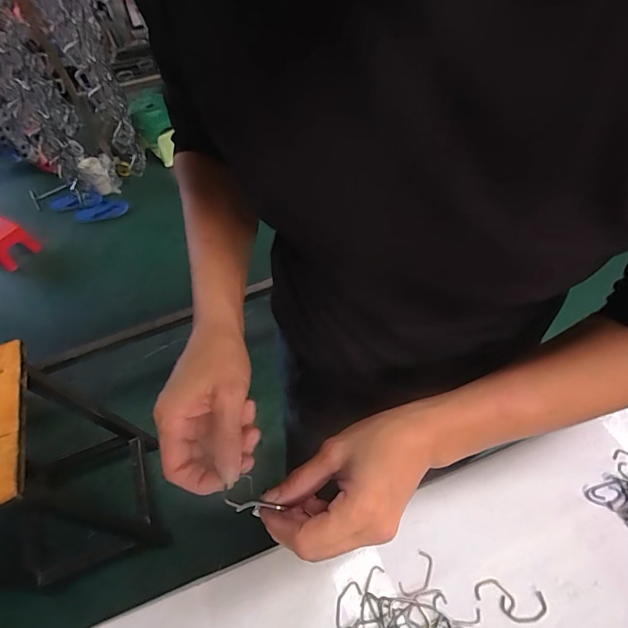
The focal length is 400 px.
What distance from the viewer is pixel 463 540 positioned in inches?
14.60

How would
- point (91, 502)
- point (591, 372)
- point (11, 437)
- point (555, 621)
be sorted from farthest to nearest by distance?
point (91, 502) → point (11, 437) → point (555, 621) → point (591, 372)

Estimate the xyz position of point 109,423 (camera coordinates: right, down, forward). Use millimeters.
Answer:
(-631, 337, 1229)

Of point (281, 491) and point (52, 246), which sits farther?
point (52, 246)

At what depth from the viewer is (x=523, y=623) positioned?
329 mm

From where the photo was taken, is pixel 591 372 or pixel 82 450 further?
pixel 82 450

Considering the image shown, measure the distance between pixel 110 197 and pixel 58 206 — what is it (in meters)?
0.252

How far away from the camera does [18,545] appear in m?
1.015

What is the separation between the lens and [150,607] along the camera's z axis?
0.355 m

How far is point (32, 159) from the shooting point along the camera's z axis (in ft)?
6.798

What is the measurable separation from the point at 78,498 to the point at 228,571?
3.200ft

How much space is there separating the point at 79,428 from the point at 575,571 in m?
1.336

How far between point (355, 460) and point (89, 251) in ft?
6.230

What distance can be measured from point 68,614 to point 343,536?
107.9 centimetres

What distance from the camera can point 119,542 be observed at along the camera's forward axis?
1048 mm

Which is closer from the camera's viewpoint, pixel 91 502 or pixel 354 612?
pixel 354 612

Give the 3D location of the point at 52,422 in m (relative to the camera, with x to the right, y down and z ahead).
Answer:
(-0.789, 0.327, 1.204)

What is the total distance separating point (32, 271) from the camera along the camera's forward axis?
66.80 inches

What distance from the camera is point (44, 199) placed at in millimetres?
2003

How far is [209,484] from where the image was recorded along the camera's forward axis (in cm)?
26.1

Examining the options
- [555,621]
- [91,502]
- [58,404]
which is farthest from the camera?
[58,404]

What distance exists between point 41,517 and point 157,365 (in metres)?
0.525

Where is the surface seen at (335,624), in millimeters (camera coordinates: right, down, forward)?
(18, 265, 340)
